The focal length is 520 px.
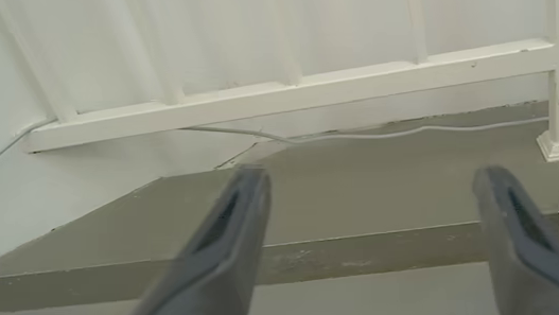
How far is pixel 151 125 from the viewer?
854 millimetres

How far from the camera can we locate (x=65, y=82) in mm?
911

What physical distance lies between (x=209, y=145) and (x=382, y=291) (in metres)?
0.50

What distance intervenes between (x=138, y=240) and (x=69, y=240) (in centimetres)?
14.2

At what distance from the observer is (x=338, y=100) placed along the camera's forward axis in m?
0.76

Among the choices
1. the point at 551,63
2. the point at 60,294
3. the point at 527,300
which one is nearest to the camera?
the point at 527,300

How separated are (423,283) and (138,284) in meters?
0.44

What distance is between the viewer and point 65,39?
0.90 meters

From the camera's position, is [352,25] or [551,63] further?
[352,25]

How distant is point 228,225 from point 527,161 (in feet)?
2.48

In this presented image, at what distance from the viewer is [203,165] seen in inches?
42.40

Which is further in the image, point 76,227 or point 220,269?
point 76,227

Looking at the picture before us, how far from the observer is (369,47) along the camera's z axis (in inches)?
38.69

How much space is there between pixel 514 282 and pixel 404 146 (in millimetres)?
826

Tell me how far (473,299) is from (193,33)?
27.37 inches

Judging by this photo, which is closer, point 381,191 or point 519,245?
point 519,245

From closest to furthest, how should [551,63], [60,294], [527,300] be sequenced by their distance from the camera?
[527,300] < [551,63] < [60,294]

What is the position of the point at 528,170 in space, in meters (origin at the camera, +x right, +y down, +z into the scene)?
(0.370, 0.021, 0.730)

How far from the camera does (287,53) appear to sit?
2.480 ft

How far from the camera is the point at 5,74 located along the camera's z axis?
2.843 feet

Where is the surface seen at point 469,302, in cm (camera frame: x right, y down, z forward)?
(24.6, 19.0, 65.2)

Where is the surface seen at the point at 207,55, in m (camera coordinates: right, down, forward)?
(-0.139, -0.199, 1.045)

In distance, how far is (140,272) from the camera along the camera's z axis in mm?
833
